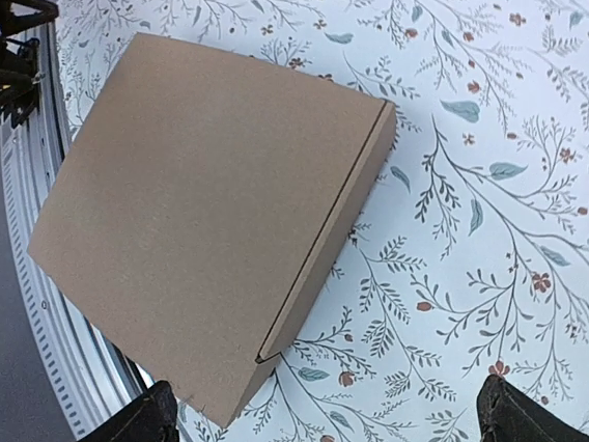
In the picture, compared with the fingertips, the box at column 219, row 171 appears higher.
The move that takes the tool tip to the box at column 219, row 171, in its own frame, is 7 cm left, 2 cm up and 16 cm forward.
